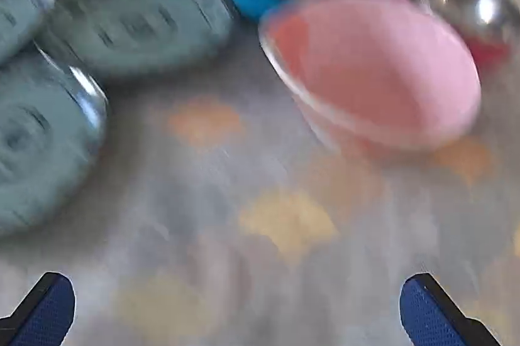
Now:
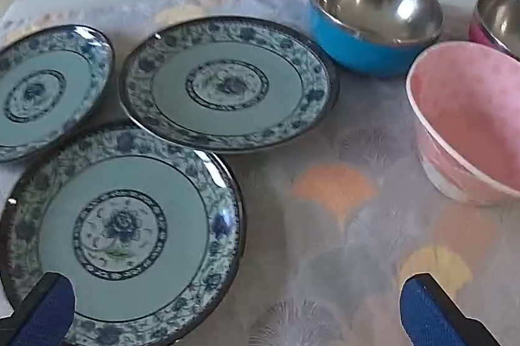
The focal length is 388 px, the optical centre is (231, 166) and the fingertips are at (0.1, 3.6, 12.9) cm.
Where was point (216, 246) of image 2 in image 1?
[78, 158]
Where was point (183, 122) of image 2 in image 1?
[90, 57]
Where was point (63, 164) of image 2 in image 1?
out of view
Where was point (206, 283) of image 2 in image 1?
[59, 188]
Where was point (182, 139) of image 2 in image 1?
[78, 67]
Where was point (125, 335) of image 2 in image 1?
out of view
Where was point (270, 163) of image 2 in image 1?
[151, 92]
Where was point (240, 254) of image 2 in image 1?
[95, 167]
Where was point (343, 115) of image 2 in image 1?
[237, 59]
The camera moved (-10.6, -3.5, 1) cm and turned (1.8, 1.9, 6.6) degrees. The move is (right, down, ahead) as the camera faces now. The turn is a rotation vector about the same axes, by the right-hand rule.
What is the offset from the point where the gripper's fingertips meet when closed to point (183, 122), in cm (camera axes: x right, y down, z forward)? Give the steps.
In image 1: (90, 57)
Lens distortion: too large to triangulate
Depth ~ 29.1 cm
Right of the camera = (x - centre x) * depth / focal length = (183 - 231) * 29.1 / 388 = -3.6 cm
Down from the camera = (y - centre y) * depth / focal length = (122 - 166) * 29.1 / 388 = -3.3 cm
From the fingertips = (right, down, depth) - fingertips = (-3.6, -3.3, 29.1) - (0.1, 3.6, 12.9) = (-3.7, -6.9, 16.2) cm
Between the fingers? no
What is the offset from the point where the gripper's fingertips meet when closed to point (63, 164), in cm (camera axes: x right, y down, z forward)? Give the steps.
In image 1: out of view, so can't triangulate
Depth ~ 27.9 cm
Right of the camera ~ -13.0 cm
Down from the camera ~ -0.2 cm
From the fingertips = (right, down, depth) - fingertips = (-13.0, -0.2, 27.9) - (0.1, 3.6, 12.9) = (-13.1, -3.8, 15.0) cm
Between the fingers? no
